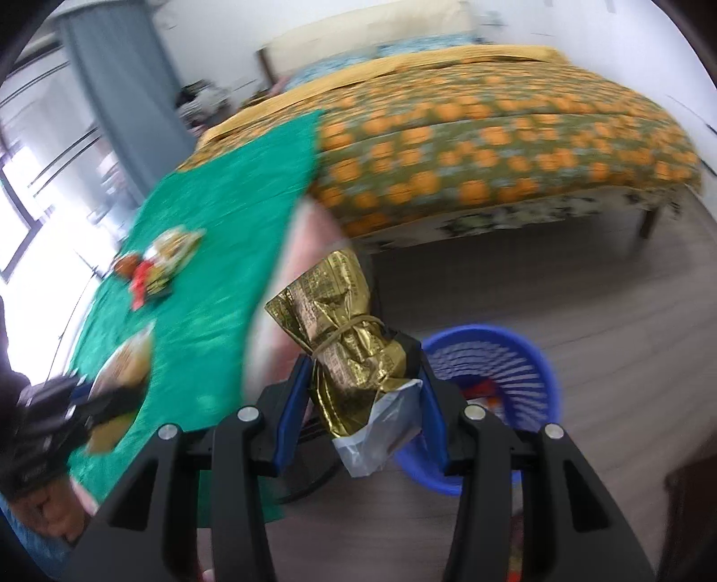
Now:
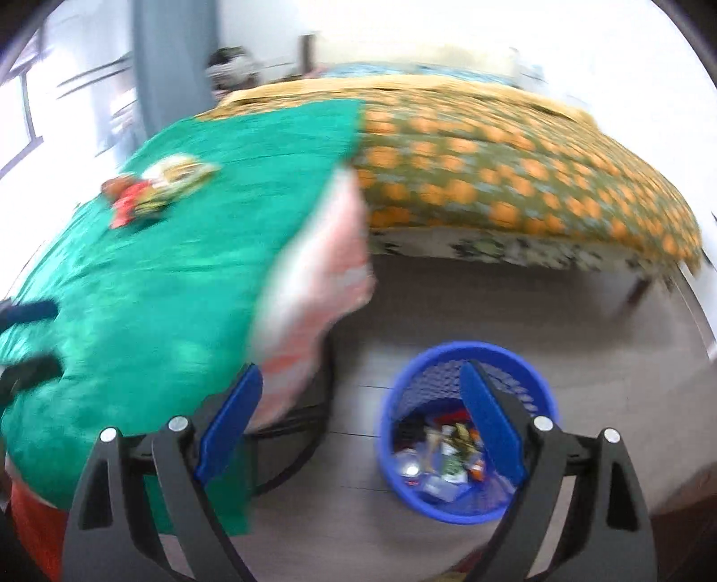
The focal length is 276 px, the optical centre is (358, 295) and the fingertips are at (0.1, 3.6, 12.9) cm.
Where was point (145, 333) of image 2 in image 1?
[178, 394]
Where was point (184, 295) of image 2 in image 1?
[198, 361]
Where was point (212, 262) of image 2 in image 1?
[212, 330]
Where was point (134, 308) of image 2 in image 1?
[167, 376]
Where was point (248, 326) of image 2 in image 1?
[241, 377]
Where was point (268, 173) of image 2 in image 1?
[244, 229]
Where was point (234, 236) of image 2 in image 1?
[224, 303]
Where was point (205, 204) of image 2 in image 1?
[199, 273]
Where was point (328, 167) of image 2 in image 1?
[288, 212]
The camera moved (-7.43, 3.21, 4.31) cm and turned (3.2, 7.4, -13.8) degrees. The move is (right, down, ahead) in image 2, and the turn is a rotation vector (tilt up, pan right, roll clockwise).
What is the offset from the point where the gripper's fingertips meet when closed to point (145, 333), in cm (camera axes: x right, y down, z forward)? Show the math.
Same point in image 1: (178, 394)
Lens distortion: too large to triangulate
Depth by eye ≈ 13.8 cm
Right of the camera ≈ -13.8 cm
Down from the camera ≈ 2.5 cm
Offset = (right, down, depth) − fingertips = (-13.8, 2.5, 13.8) − (0.1, 3.6, 12.9) = (-13.9, -1.1, 0.9) cm
Would the fingertips close on that exact spot? no
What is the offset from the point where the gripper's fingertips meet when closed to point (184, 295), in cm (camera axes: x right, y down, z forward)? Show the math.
Same point in image 1: (198, 361)
Lens distortion: too large to triangulate
Depth by eye ≈ 15.7 cm
Right of the camera ≈ -11.5 cm
Down from the camera ≈ 0.0 cm
Offset = (right, down, depth) − fingertips = (-11.5, 0.0, 15.7) − (0.1, 3.6, 12.9) = (-11.6, -3.6, 2.8) cm
Would the fingertips close on that exact spot? no
